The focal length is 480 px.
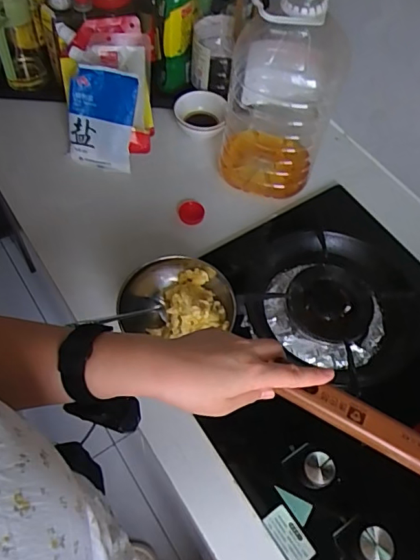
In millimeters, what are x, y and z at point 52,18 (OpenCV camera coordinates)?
(-279, -462, 828)

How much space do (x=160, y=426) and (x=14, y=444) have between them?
377mm

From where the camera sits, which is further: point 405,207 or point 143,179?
point 143,179

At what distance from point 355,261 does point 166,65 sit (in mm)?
525

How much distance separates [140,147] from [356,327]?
0.50 metres

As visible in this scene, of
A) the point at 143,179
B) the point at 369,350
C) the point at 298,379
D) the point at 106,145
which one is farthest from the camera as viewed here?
the point at 143,179

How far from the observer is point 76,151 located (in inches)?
32.86

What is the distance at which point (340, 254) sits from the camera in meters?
0.72

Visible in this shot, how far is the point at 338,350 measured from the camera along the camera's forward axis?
0.67m

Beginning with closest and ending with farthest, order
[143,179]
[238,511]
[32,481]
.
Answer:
[32,481] < [238,511] < [143,179]

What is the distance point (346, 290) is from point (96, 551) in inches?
19.69

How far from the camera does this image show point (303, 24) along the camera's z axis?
580 mm

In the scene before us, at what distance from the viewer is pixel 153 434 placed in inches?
24.40

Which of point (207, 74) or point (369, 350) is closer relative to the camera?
point (369, 350)

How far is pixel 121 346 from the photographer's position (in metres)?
0.41

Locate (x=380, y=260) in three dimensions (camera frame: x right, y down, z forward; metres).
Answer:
(0.247, -0.029, 0.708)

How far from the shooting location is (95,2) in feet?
2.90

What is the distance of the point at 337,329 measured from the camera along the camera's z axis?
2.288ft

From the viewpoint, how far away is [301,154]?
734 millimetres

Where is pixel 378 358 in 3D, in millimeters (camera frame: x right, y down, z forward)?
(231, 107, 669)

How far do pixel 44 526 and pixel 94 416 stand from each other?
194mm

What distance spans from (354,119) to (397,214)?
0.19 meters
